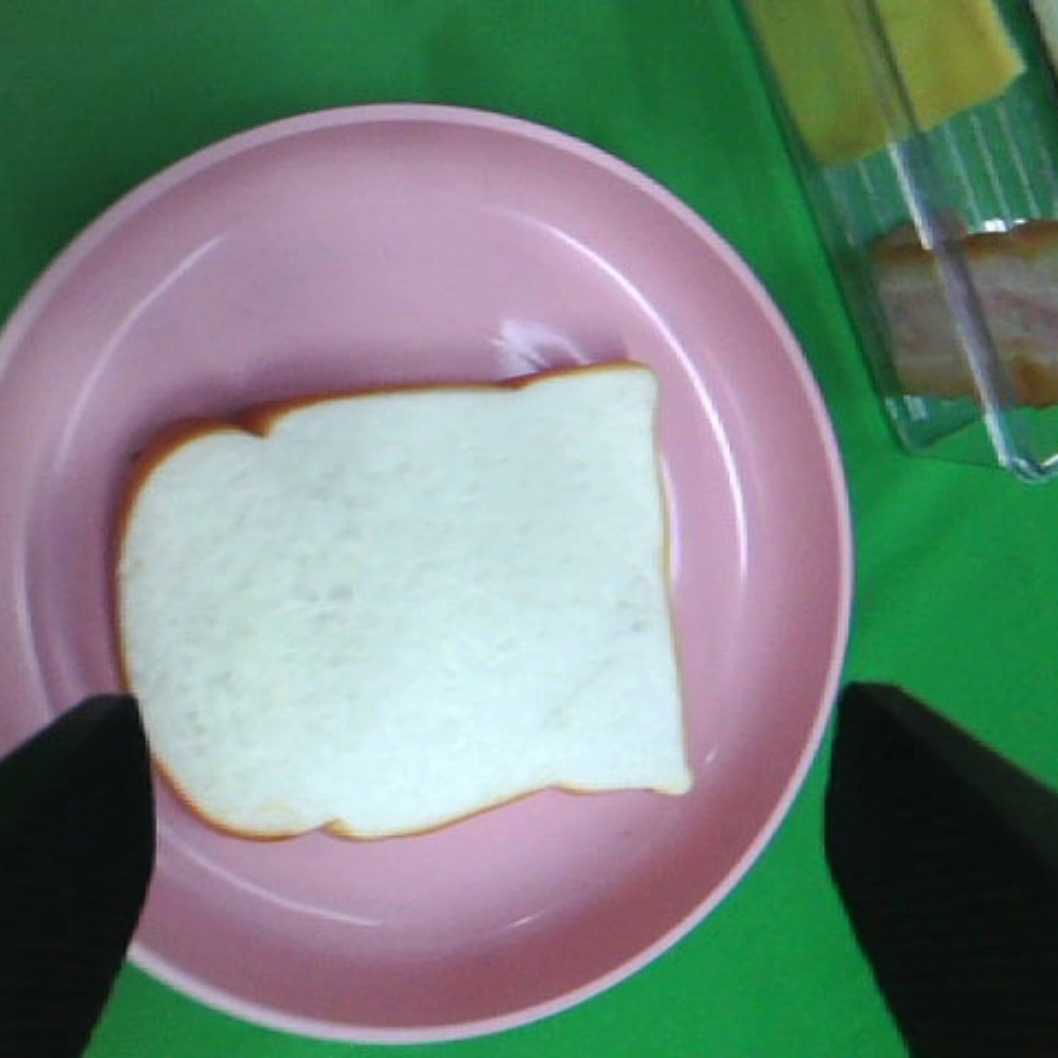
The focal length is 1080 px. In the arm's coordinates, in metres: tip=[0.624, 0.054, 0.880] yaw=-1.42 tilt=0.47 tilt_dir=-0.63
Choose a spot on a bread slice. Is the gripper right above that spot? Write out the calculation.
Bread slice: pixel (395, 622)
Going straight down, the gripper lands at: (290, 608)
Error right in the picture ≈ 0.023 m
Error up in the picture ≈ -0.003 m
Picture right, in the arm's axes = (cos(yaw), sin(yaw)) = (cos(-1.42), sin(-1.42)) = (0.150, -0.989)
Picture up, in the arm's axes = (-sin(yaw), cos(yaw)) = (0.989, 0.150)
Move = error right × picture right + error up × picture up = 0.023 × (0.150, -0.989) + (-0.003) × (0.989, 0.150) = (0.000, -0.023) m
New position = tip + move = (0.624, 0.054) + (0.000, -0.023) = (0.624, 0.031) m
Length of the move = √(0.000² + (-0.023)²) = 0.023 m
Lined up (within 0.02 m)? 0.023 ≥ 0.02, so no
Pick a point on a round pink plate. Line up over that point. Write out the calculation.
Round pink plate: pixel (362, 243)
Going straight down, the gripper lands at: (290, 608)
Error right in the picture ≈ 0.019 m
Error up in the picture ≈ 0.082 m
Picture right, in the arm's axes = (cos(yaw), sin(yaw)) = (cos(-1.42), sin(-1.42)) = (0.150, -0.989)
Picture up, in the arm's axes = (-sin(yaw), cos(yaw)) = (0.989, 0.150)
Move = error right × picture right + error up × picture up = 0.019 × (0.150, -0.989) + 0.082 × (0.989, 0.150) = (0.084, -0.006) m
New position = tip + move = (0.624, 0.054) + (0.084, -0.006) = (0.708, 0.048) m
Length of the move = √(0.084² + (-0.006)²) = 0.084 m
Lined up already (within 0.02 m)? 0.084 ≥ 0.02, so no
